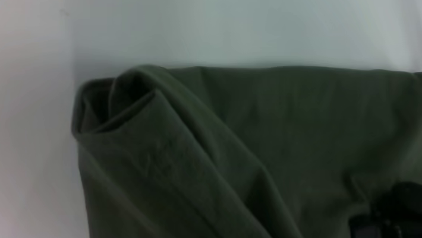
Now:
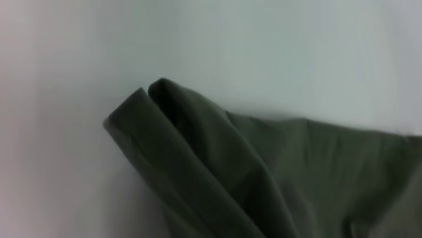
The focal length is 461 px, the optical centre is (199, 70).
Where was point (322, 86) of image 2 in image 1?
[319, 27]
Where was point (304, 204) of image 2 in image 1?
[305, 163]
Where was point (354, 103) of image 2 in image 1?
[356, 45]
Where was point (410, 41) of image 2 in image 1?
out of view
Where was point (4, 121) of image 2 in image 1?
out of view
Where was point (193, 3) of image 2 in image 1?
out of view
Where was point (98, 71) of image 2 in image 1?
[37, 25]
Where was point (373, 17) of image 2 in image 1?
out of view
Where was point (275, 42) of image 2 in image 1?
out of view
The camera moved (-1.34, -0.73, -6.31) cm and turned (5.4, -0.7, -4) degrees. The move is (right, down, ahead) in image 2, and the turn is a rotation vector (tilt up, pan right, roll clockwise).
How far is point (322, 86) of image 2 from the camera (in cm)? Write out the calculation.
Match in image 1: (319, 27)
Lens distortion: small
With the camera's turn undone = (319, 27) rotated by (-5.4, 0.7, 4) degrees = (326, 79)
Parallax in y = 79 - 86 = -7 px, too small to triangulate
Depth by eye ≈ 47.0 cm
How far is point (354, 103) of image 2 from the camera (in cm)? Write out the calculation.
Match in image 1: (356, 45)
Lens distortion: small
With the camera's turn undone = (356, 45) rotated by (-5.4, 0.7, 4) degrees = (362, 100)
Parallax in x = 362 - 354 = 8 px, too small to triangulate
Depth by eye ≈ 49.8 cm
